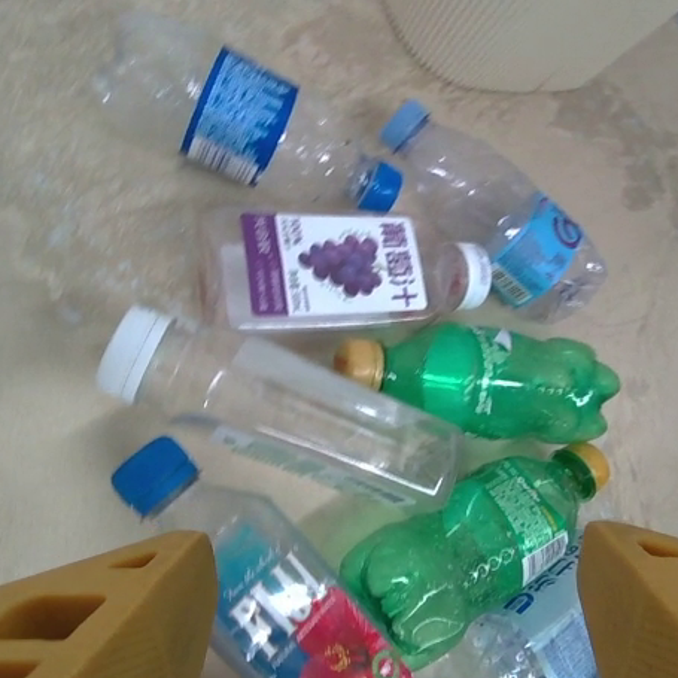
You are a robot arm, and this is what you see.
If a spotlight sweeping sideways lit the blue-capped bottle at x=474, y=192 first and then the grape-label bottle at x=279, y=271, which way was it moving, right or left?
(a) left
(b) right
(a)
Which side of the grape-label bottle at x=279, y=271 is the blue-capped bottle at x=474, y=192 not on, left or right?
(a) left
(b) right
(a)
